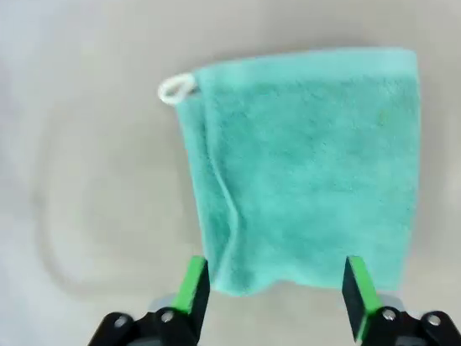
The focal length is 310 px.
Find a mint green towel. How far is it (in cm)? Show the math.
Location: (303, 140)
Edges: (191, 175), (418, 167)
Apparent size = sqrt((418 - 191)^2 + (175 - 167)^2) = 227 px
Real size ≈ 16.7 cm
Depth = focal length * real size / apparent size = 310 * 16.7 / 227 = 22.8 cm
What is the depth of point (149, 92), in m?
0.23
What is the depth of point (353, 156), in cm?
20.5
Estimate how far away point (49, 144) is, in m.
0.25
